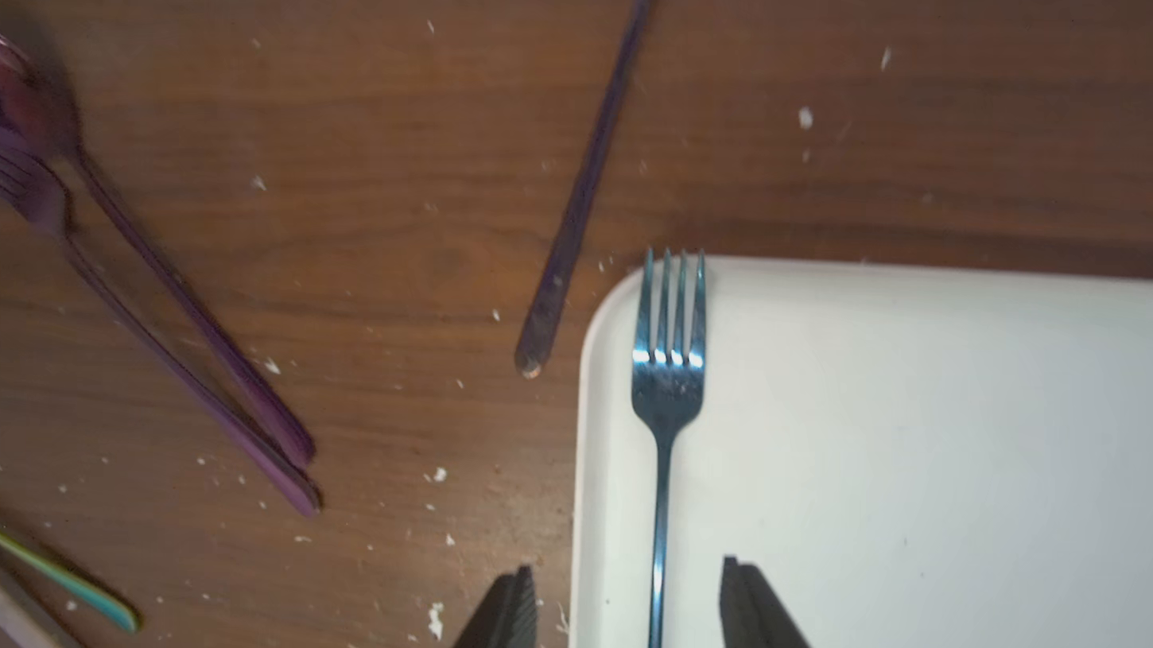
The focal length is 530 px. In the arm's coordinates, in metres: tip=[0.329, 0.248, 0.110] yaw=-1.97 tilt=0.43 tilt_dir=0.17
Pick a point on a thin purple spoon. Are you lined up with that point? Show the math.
Thin purple spoon: at (614, 99)
Where the gripper would land: (661, 434)
Offset right in the image ≈ -0.018 m
Offset up in the image ≈ 0.102 m
Image right, in the arm's axes = (cos(yaw), sin(yaw)) = (cos(-1.97), sin(-1.97)) = (-0.389, -0.921)
Image up, in the arm's axes = (-sin(yaw), cos(yaw)) = (0.921, -0.389)
Move = offset right × image right + offset up × image up = -0.018 × (-0.389, -0.921) + 0.102 × (0.921, -0.389) = (0.101, -0.023) m
New position = tip + move = (0.329, 0.248) + (0.101, -0.023) = (0.430, 0.225) m
Distance to move = √(0.101² + (-0.023)²) = 0.104 m
Lined up (within 0.02 m)? 0.104 ≥ 0.02, so no
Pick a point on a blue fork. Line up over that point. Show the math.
Blue fork: at (666, 393)
Where the gripper would land: (661, 434)
Offset right in the image ≈ 0.002 m
Offset up in the image ≈ 0.013 m
Image right, in the arm's axes = (cos(yaw), sin(yaw)) = (cos(-1.97), sin(-1.97)) = (-0.389, -0.921)
Image up, in the arm's axes = (-sin(yaw), cos(yaw)) = (0.921, -0.389)
Move = offset right × image right + offset up × image up = 0.002 × (-0.389, -0.921) + 0.013 × (0.921, -0.389) = (0.011, -0.007) m
New position = tip + move = (0.329, 0.248) + (0.011, -0.007) = (0.340, 0.241) m
Distance to move = √(0.011² + (-0.007)²) = 0.013 m
Lined up to begin with (within 0.02 m)? 0.013 < 0.02, so yes
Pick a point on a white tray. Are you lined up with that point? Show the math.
White tray: at (980, 478)
Where the gripper would land: (661, 434)
Offset right in the image ≈ 0.096 m
Offset up in the image ≈ -0.007 m
Image right, in the arm's axes = (cos(yaw), sin(yaw)) = (cos(-1.97), sin(-1.97)) = (-0.389, -0.921)
Image up, in the arm's axes = (-sin(yaw), cos(yaw)) = (0.921, -0.389)
Move = offset right × image right + offset up × image up = 0.096 × (-0.389, -0.921) + (-0.007) × (0.921, -0.389) = (-0.044, -0.086) m
New position = tip + move = (0.329, 0.248) + (-0.044, -0.086) = (0.285, 0.162) m
Distance to move = √((-0.044)² + (-0.086)²) = 0.097 m
Lined up (within 0.02 m)? 0.097 ≥ 0.02, so no
